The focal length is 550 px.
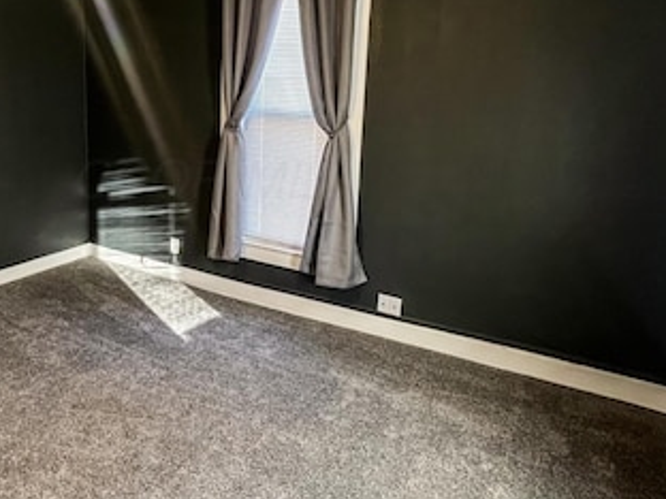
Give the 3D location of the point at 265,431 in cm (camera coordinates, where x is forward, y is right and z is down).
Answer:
(256, -33, 79)

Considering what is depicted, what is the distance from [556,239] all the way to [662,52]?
97cm

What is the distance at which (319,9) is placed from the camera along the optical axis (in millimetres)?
3142

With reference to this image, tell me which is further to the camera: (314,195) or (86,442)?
(314,195)

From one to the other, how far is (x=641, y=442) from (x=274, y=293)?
80.1 inches

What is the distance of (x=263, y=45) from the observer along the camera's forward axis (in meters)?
3.33

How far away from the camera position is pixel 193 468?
2271 mm

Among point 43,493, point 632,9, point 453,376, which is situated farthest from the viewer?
point 453,376

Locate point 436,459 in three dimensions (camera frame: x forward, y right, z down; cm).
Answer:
(256, 38, 84)

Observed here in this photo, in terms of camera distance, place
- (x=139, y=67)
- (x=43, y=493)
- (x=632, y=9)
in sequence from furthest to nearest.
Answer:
1. (x=139, y=67)
2. (x=632, y=9)
3. (x=43, y=493)

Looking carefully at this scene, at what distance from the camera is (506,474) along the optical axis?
99.6 inches

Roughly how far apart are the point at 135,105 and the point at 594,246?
3.12 metres

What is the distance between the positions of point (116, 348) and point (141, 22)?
93.7 inches

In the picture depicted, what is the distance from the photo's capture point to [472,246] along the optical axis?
10.8ft

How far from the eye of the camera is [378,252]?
349 cm

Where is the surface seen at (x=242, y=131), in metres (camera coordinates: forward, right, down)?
(3.63, -0.63, -0.81)

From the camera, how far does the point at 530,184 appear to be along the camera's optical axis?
3.09 m

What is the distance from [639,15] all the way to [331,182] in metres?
1.65

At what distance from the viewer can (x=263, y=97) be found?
3.53 m

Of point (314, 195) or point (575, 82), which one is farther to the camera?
point (314, 195)

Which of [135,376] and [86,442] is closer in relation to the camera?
[86,442]

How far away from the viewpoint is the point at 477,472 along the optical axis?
2.52m

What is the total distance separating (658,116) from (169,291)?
304 centimetres
